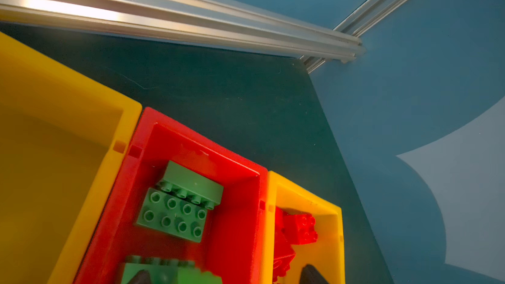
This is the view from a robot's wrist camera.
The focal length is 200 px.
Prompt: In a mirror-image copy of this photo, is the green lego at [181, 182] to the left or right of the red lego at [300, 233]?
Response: right

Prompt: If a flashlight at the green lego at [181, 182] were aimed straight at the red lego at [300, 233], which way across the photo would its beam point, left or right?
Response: right

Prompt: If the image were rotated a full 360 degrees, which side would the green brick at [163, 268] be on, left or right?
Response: left

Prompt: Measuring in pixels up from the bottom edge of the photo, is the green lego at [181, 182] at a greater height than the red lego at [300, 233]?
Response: yes

